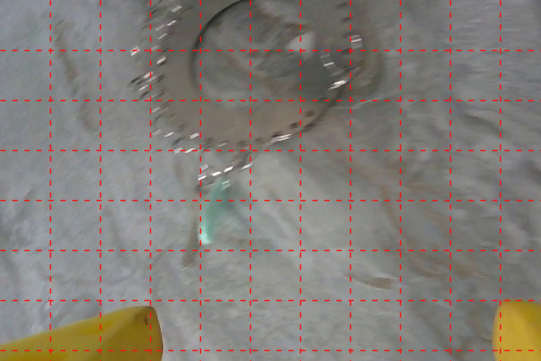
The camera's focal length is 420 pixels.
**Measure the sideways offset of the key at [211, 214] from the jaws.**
Left 6.6 cm.

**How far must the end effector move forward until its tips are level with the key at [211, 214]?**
14.3 cm.

